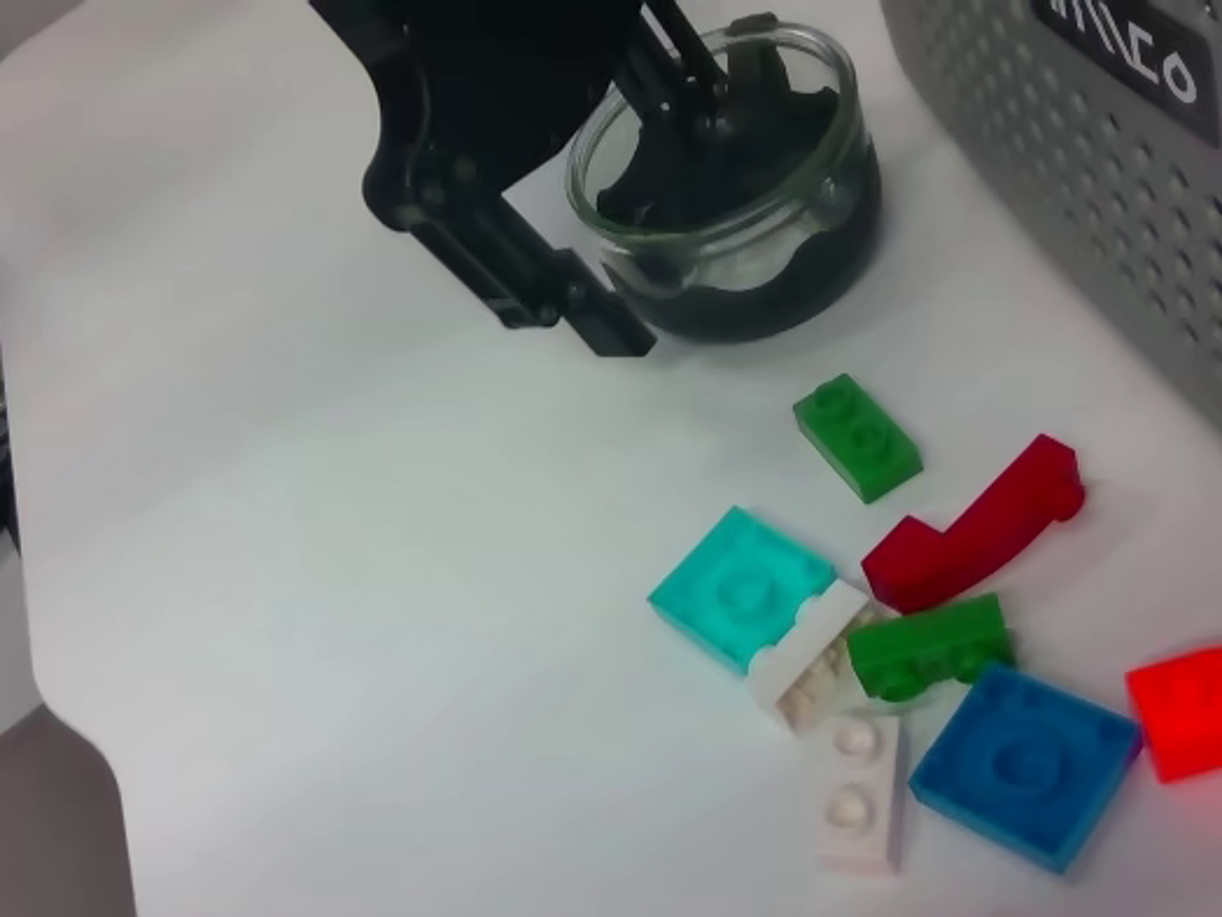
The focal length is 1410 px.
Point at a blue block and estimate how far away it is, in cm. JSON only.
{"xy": [1027, 764], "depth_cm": 27.9}
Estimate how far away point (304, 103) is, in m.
0.553
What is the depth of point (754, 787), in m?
0.313
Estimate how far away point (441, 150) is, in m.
0.302
